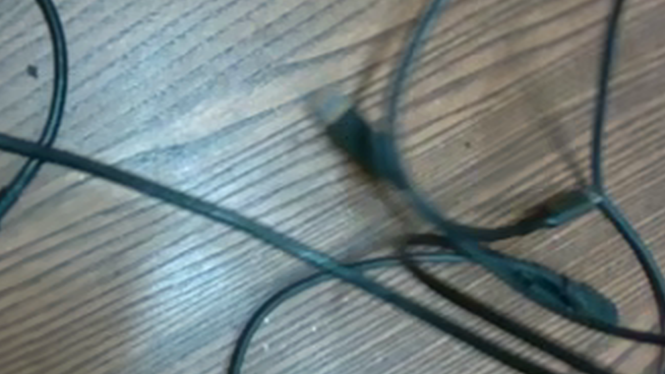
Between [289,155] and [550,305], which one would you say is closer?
[289,155]

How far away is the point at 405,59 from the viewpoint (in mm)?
281

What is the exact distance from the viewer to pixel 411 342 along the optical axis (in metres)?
0.27

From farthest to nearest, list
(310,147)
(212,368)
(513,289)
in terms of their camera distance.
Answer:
(513,289)
(310,147)
(212,368)

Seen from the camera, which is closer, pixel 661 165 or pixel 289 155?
pixel 289 155

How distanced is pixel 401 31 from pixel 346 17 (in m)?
0.02

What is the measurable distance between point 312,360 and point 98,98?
129 millimetres

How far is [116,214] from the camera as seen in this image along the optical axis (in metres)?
0.24

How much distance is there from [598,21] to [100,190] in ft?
0.74

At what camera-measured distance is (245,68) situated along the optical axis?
259mm

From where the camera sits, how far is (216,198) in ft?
0.82

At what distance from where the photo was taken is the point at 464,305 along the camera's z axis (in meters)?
0.28

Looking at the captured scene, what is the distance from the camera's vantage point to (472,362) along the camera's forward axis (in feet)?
0.91

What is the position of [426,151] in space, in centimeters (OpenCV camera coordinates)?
(3.7, -1.4, 28.0)

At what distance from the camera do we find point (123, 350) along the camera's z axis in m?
0.23

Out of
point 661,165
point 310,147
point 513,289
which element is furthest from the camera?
point 661,165

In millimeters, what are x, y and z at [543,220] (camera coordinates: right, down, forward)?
(86, 15, 294)

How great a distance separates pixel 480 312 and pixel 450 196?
0.05 metres

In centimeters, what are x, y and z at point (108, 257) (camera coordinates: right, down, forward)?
(-8.3, 2.6, 23.5)

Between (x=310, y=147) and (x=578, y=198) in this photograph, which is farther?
(x=578, y=198)

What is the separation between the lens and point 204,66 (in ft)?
0.83

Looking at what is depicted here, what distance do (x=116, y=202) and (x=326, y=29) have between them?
108mm

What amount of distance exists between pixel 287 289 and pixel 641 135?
0.17m
